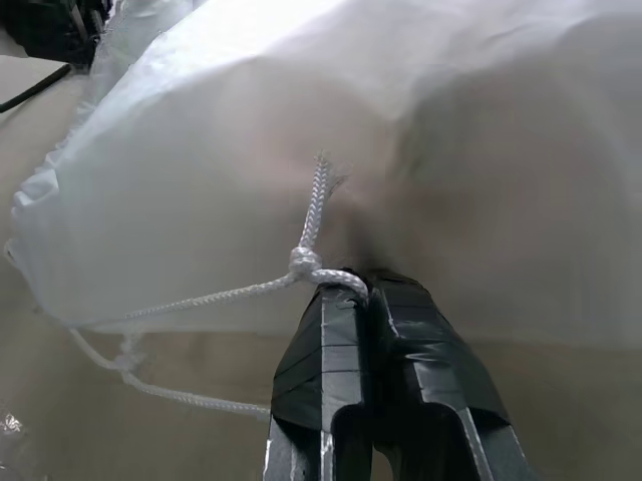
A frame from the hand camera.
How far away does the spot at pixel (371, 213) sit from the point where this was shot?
87 millimetres
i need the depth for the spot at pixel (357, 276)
80 millimetres
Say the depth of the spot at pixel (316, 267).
81 millimetres
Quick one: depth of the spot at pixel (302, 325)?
71 millimetres
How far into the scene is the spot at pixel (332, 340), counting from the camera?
64 millimetres
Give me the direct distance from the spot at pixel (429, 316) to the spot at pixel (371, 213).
28 millimetres
